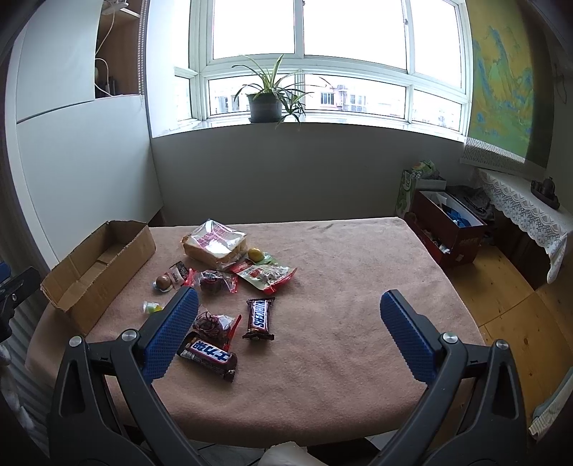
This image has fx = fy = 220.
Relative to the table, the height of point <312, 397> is 0 mm.
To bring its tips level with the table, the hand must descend 158 mm.
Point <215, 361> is 20 mm above the table.
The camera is 257 mm above the table.
